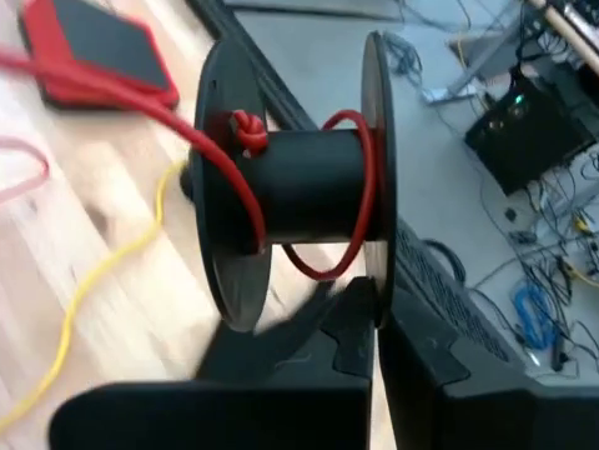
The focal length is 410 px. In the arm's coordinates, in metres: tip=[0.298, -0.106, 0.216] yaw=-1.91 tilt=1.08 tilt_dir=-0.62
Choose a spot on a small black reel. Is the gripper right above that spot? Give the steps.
Small black reel: pixel (303, 176)
Spot straight below the gripper: (198, 437)
Gap right in the picture ≈ -0.028 m (as if seen from straight overhead; perspective puts the point's pixel right of the landing spot)
Gap up in the picture ≈ 0.021 m
Picture right, in the arm's axes = (cos(yaw), sin(yaw)) = (cos(-1.91), sin(-1.91)) = (-0.333, -0.943)
Picture up, in the arm's axes = (-sin(yaw), cos(yaw)) = (0.943, -0.333)
Move = gap right · picture right + gap up · picture up = -0.028 · (-0.333, -0.943) + 0.021 · (0.943, -0.333) = (0.029, 0.019) m
Goal = tip + move = (0.298, -0.106) + (0.029, 0.019) = (0.327, -0.087) m
Length of the move = √(0.029² + 0.019²) = 0.035 m
Lined up (within 0.02 m)? 0.035 ≥ 0.02, so no
